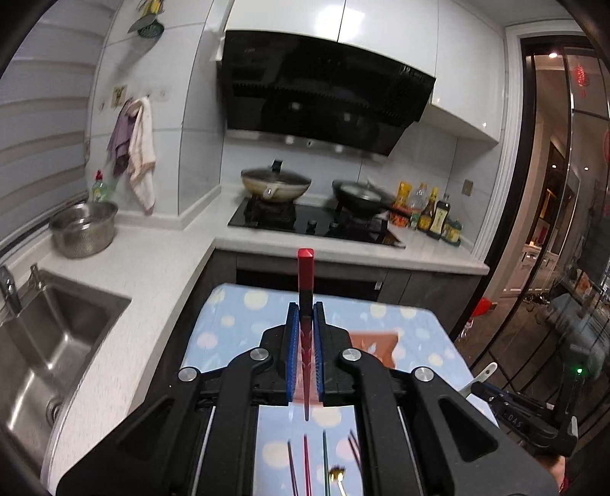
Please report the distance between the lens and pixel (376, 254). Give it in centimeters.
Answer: 87.5 cm
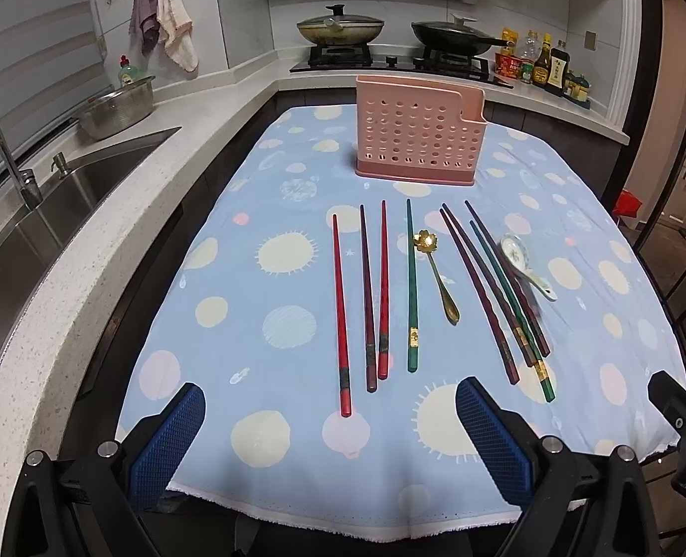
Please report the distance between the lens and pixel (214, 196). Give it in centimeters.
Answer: 51.1 cm
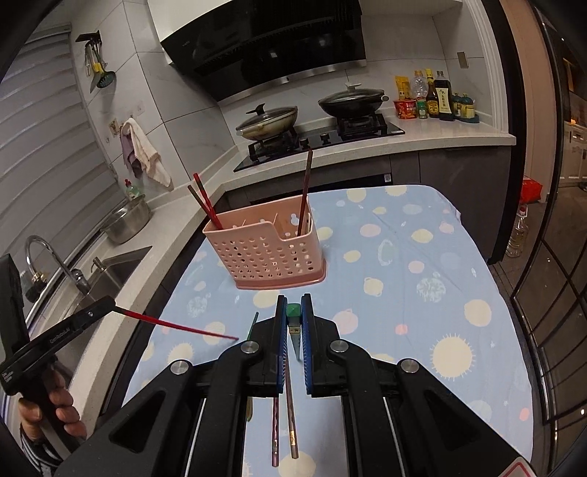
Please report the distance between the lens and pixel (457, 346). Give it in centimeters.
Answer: 23.0 cm
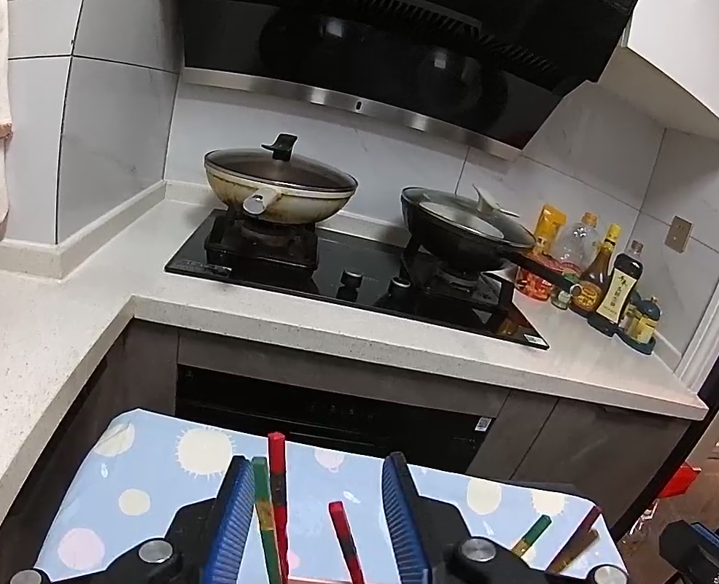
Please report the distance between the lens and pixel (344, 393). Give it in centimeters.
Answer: 74.6 cm
